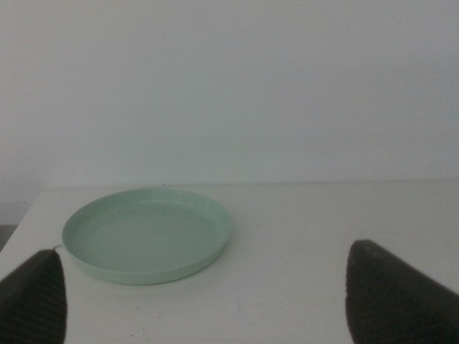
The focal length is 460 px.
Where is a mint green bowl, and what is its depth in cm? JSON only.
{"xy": [147, 235], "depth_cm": 53.1}
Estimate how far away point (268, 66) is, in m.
0.611
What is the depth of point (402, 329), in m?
0.091
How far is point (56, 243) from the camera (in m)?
0.523
